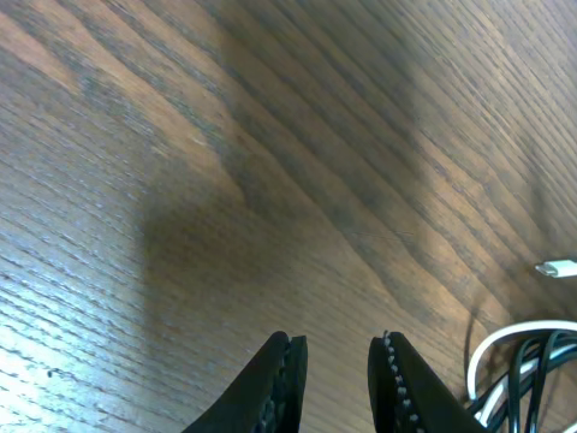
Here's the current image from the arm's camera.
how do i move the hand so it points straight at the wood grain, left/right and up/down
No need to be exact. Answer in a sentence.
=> To line the gripper up with the wood grain, it should move 3 centimeters to the left and 3 centimeters up.
